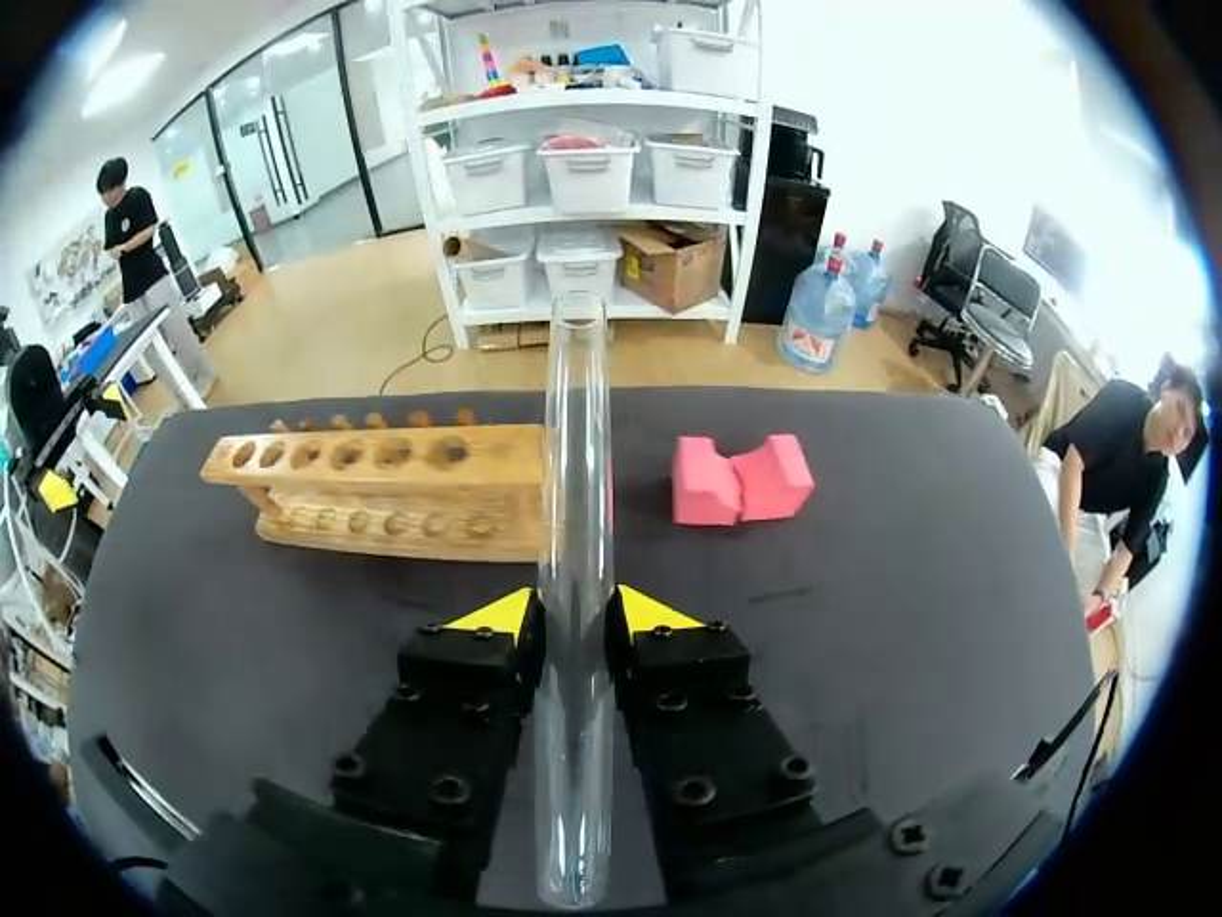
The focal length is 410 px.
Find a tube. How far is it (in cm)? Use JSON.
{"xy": [575, 707], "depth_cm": 9.2}
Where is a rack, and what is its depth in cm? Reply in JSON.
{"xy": [728, 119], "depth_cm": 121.1}
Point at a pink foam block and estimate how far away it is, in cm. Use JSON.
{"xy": [774, 476], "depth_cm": 23.2}
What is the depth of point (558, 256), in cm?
134.1
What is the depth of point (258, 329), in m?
2.073
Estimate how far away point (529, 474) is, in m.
0.175
